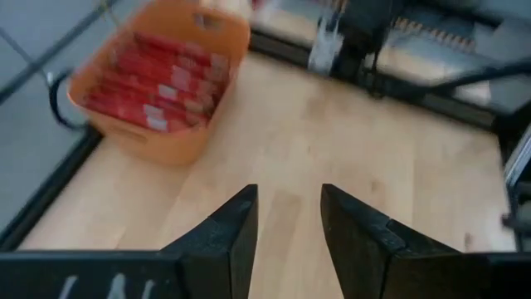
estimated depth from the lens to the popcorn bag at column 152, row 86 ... 38 cm
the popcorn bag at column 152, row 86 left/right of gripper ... Left
